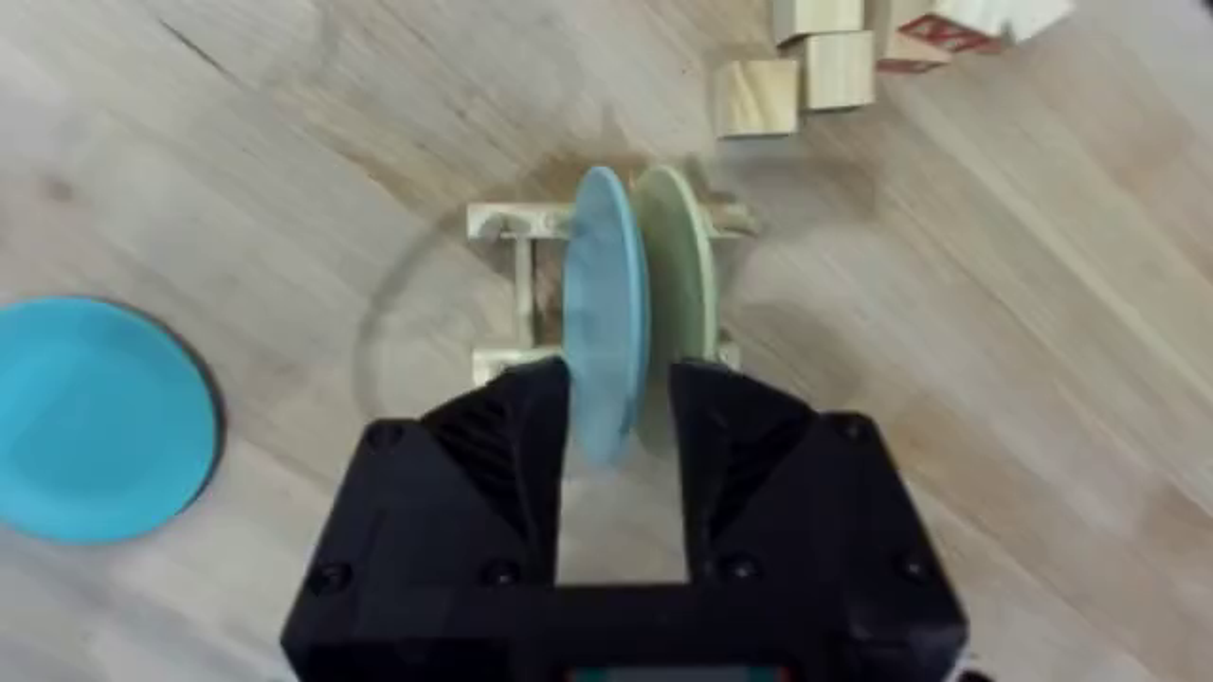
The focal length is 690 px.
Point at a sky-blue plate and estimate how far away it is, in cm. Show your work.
Location: (107, 398)
Edge pixels: (109, 304), (109, 540)
Apparent size = 540 − 304 = 236 px
True size ≈ 11.1 cm
Depth = focal length × true size ÷ apparent size = 690 × 11.1 ÷ 236 = 32.5 cm
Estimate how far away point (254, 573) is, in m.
0.340
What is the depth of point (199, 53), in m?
0.290
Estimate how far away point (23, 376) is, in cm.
30.4
